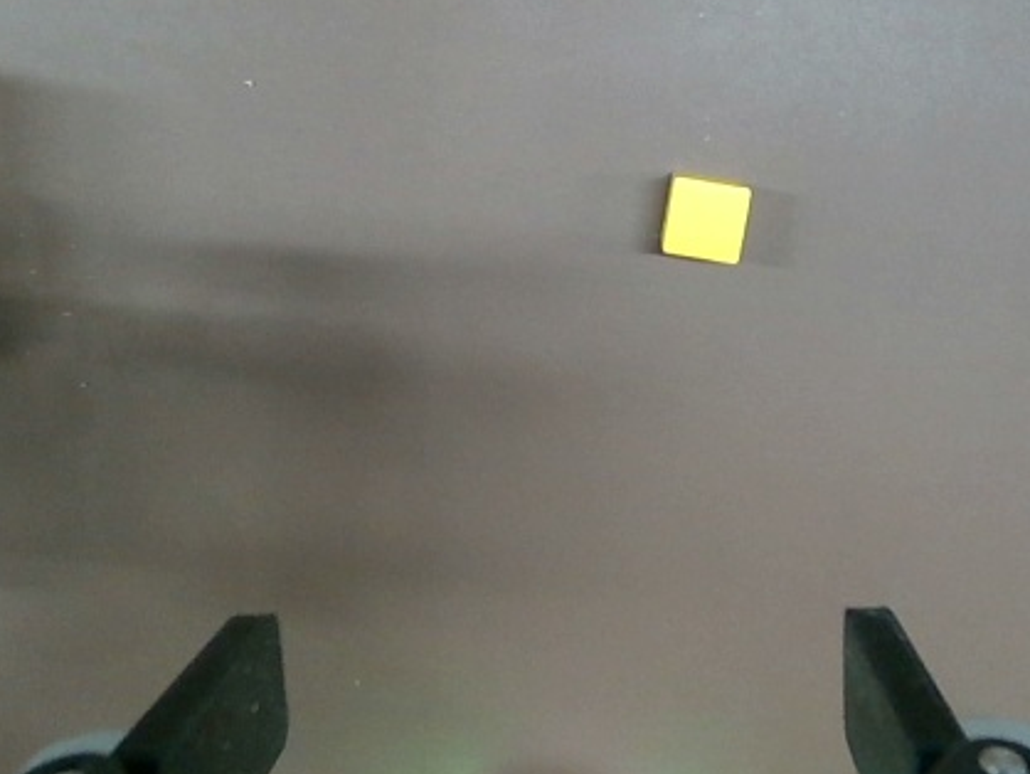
Prompt: Judging by the image, how wide do you think the yellow block is? Round it.
Response: roughly 5 cm

